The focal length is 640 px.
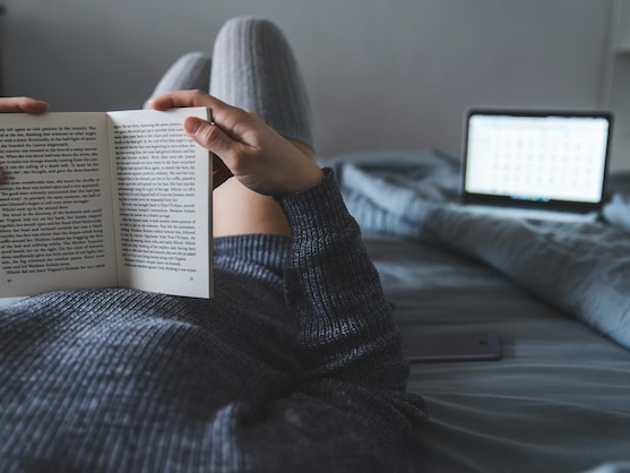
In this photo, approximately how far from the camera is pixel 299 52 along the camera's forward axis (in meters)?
2.20

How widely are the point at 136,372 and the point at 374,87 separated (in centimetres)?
198

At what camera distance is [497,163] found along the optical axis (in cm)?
155

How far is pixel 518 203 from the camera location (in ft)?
5.01

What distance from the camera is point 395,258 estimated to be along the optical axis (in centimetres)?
122

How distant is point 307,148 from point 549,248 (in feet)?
1.41

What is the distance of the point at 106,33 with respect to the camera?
200 cm

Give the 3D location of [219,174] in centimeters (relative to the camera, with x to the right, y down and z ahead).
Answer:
(-9, -6, 62)

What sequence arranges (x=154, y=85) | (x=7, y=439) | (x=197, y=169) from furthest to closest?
(x=154, y=85) > (x=197, y=169) > (x=7, y=439)

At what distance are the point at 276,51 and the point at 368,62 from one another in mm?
1295

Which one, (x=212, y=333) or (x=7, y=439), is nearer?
(x=7, y=439)

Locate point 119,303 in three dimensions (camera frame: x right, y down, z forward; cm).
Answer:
(-18, 6, 57)

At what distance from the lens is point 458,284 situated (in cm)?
109

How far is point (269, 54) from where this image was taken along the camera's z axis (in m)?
1.03

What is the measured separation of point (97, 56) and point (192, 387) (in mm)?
1781

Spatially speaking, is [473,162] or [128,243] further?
[473,162]

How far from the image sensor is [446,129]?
7.94 ft

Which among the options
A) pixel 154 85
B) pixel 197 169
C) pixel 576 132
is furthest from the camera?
pixel 154 85

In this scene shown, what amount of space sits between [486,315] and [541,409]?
1.00 ft

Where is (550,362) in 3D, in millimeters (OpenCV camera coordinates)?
(302, 162, 815)

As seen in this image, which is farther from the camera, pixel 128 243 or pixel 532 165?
pixel 532 165

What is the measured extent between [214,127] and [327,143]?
1.82m

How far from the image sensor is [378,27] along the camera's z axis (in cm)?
225
